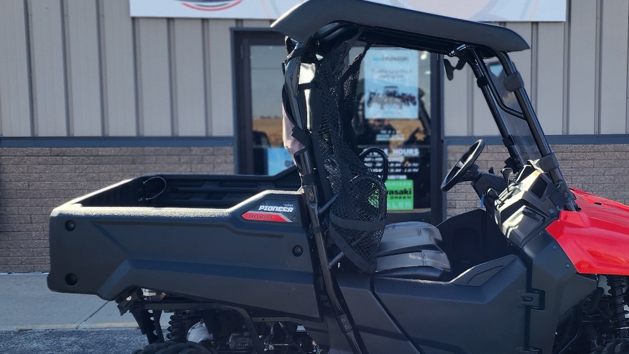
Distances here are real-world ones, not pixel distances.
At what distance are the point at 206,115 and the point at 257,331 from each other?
486cm

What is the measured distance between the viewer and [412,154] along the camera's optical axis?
27.7 feet

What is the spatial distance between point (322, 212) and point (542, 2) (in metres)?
5.49

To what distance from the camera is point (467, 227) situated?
441 cm

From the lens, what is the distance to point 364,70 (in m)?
8.44

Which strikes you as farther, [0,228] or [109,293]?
[0,228]

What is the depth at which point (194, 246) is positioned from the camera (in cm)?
363

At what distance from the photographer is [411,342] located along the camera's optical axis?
3.62m

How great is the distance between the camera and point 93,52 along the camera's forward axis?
844 cm

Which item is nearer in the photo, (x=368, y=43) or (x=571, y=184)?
(x=368, y=43)

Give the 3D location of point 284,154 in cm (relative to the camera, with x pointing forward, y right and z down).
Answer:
(852, -32, -24)

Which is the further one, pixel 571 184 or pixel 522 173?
pixel 571 184

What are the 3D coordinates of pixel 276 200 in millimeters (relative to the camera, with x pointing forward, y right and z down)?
(3635, -171, 114)

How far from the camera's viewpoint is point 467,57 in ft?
12.4

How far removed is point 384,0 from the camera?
820 centimetres

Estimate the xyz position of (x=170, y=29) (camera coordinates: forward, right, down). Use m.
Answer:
(8.38, -1.48, -1.55)

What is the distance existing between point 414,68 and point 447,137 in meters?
0.85

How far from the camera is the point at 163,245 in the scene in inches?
143

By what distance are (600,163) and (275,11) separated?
3.89 m

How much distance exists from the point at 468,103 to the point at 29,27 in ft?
15.3

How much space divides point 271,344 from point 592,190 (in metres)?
5.36
